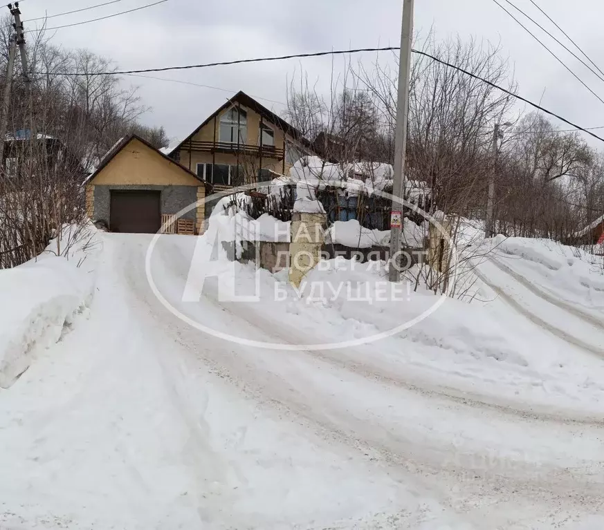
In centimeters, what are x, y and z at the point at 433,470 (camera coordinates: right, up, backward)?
(105, -165, -352)

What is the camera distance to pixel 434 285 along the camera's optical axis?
7988mm

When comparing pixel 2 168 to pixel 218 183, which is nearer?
pixel 2 168

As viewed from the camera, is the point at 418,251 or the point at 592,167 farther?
the point at 592,167

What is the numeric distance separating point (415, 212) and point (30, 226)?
707 cm

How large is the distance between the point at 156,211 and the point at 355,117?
16.0 m

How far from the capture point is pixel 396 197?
24.7 ft

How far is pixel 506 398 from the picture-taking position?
4969 mm

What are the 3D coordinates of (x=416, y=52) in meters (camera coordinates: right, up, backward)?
(2.26, 4.19, -8.63)

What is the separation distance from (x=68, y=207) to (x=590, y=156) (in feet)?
138

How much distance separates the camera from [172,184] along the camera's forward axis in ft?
74.6

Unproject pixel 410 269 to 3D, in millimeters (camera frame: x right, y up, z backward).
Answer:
(2085, -80, -8422)

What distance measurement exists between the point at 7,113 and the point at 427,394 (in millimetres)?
12437

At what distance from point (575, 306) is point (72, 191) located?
11.2 meters

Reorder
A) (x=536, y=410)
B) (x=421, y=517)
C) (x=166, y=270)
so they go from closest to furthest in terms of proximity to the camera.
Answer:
(x=421, y=517)
(x=536, y=410)
(x=166, y=270)

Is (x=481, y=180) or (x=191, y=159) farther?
(x=191, y=159)

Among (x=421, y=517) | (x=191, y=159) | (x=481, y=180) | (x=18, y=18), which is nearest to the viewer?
(x=421, y=517)

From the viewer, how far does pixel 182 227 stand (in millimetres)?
22500

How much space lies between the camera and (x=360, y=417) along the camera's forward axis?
4328 millimetres

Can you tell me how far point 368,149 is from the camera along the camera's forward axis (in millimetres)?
10016

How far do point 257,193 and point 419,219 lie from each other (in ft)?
13.4

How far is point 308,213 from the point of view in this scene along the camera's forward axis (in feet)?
29.7

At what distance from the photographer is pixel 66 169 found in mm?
8352
